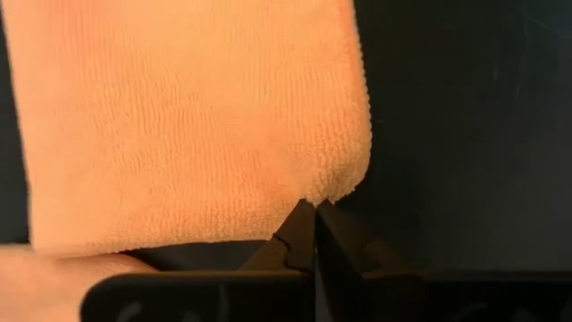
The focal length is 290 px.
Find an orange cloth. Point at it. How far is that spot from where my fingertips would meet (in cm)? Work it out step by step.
Where the fingertips would meet: pixel (314, 214), depth ~ 11.0 cm
Orange cloth: pixel (191, 98), depth ~ 12.2 cm
Ahead = object depth - fingertip depth = 12.2 - 11.0 = 1.2 cm
Right of the fingertips ~ -5.1 cm
Down from the fingertips ~ -4.6 cm
Straight-line distance = sqrt(ahead**2 + right**2 + down**2) = sqrt(1.2**2 + (-5.1)**2 + (-4.6)**2) = 7.0 cm
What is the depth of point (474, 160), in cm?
13.7
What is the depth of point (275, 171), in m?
0.116
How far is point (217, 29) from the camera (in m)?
0.120
